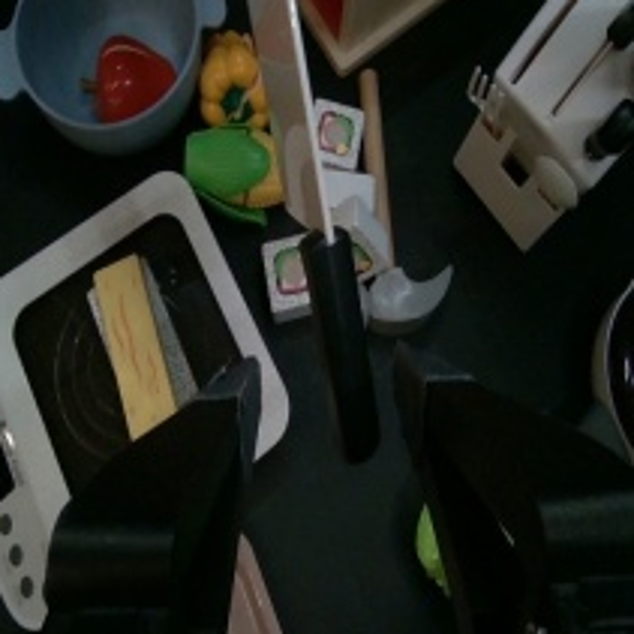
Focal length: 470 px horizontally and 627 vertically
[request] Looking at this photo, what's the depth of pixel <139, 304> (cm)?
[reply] 29.2 cm.
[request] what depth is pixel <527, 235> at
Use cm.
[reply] 37.6 cm.
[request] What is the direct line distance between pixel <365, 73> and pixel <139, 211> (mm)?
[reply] 205 mm.
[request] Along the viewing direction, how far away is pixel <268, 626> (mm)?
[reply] 296 mm.
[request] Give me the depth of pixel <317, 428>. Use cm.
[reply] 33.4 cm.
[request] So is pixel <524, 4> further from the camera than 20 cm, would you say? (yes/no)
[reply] Yes.
